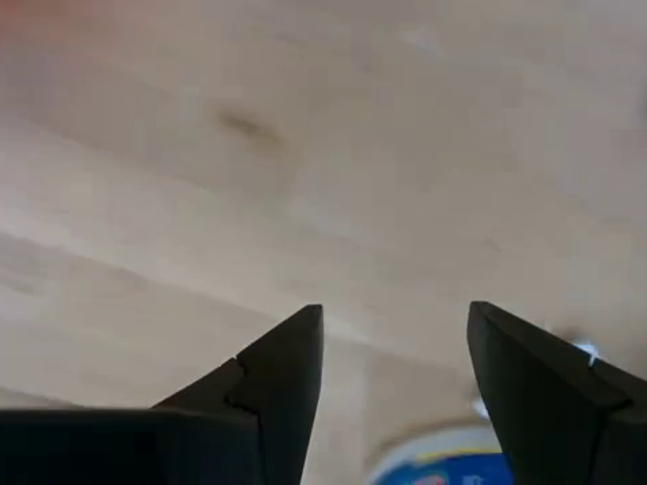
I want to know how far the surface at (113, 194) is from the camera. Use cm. Roughly 15.3 cm
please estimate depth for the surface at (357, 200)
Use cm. Roughly 14.9 cm
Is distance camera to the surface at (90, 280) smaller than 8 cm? No
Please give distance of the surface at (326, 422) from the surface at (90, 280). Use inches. Roughly 5.0 in
